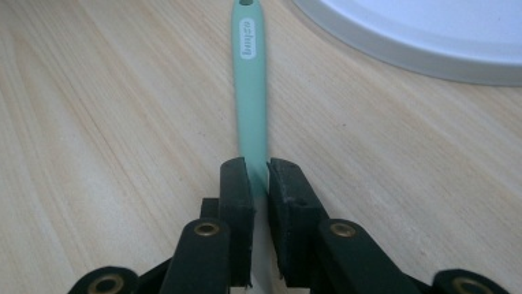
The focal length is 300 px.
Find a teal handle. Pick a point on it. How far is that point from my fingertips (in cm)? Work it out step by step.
Where the fingertips would meet: pixel (255, 181), depth ≈ 11.2 cm
Teal handle: pixel (249, 51), depth ≈ 13.4 cm
Ahead = object depth - fingertip depth = 13.4 - 11.2 = 2.2 cm
Right of the fingertips ≈ -0.1 cm
Down from the fingertips ≈ -5.7 cm
Total distance = sqrt(ahead^2 + right^2 + down^2) = sqrt(2.2^2 + (-0.1)^2 + (-5.7)^2) = 6.1 cm
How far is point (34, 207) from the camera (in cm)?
12.3
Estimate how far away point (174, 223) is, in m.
0.115
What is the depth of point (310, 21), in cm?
14.4
